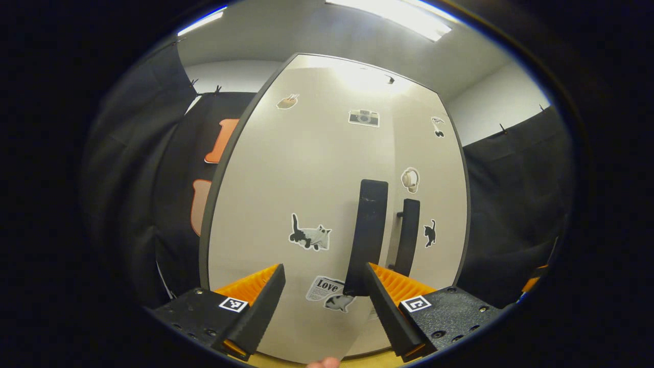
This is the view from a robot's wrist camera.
In this picture, how far from the camera is pixel (260, 136) (cm)? 24.2 centimetres or so.
Any idea how far pixel (301, 170) is from pixel (271, 111) (cm)? approx 14.9 centimetres
From the camera's viewpoint, is pixel (326, 260) closer in than pixel (357, 102)? (yes/no) yes
Say the depth of pixel (349, 221). Answer in cm. Around 22.3 centimetres.
Pixel (338, 145) — depth (cm)? It's 25.6 centimetres away.
what is distance between pixel (357, 102) and pixel (338, 145)
Answer in cm. Close to 14.1 centimetres.
Let me know the depth of pixel (271, 111). Answer in cm. Depth: 26.0 centimetres.
